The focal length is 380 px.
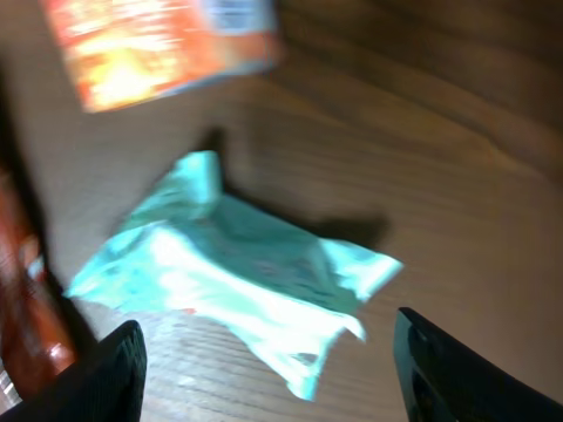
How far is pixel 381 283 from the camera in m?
0.200

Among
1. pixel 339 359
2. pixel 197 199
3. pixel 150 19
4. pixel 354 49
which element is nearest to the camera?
pixel 150 19

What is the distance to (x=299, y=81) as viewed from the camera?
0.572 ft

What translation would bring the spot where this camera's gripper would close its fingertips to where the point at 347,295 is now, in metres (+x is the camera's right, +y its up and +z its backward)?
(0.034, -0.003, -0.073)

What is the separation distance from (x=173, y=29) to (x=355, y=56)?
0.275ft

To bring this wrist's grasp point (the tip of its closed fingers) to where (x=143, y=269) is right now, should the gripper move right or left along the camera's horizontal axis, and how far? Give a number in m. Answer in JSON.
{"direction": "left", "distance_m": 0.048}

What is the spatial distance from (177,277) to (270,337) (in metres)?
0.047

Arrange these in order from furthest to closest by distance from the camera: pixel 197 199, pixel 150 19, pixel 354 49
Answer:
1. pixel 354 49
2. pixel 197 199
3. pixel 150 19

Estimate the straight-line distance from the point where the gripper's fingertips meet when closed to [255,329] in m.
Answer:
0.065

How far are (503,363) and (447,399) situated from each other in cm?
18.7

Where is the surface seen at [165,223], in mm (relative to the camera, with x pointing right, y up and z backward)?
(-43, -5, -141)

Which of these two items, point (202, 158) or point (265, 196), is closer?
point (202, 158)

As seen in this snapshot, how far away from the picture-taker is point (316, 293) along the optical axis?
0.158m

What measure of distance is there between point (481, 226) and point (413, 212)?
0.037 metres

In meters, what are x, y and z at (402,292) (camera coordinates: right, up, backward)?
(0.063, -0.043, -0.203)

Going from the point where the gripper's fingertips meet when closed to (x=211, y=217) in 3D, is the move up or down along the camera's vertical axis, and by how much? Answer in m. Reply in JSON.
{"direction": "up", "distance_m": 0.032}

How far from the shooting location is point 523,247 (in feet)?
0.673

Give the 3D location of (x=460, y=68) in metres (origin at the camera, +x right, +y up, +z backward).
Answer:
(0.083, 0.067, -0.182)

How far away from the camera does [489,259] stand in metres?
0.204

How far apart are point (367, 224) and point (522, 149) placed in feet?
0.278

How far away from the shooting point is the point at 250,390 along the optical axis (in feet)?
0.674

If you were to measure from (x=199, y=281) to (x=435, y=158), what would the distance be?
4.99 inches

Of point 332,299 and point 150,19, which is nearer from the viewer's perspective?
point 150,19

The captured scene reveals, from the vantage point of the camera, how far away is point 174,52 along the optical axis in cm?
13.5

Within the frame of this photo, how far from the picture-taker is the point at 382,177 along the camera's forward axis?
18.9 cm

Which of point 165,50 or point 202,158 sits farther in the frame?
point 202,158

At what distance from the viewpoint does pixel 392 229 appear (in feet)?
0.639
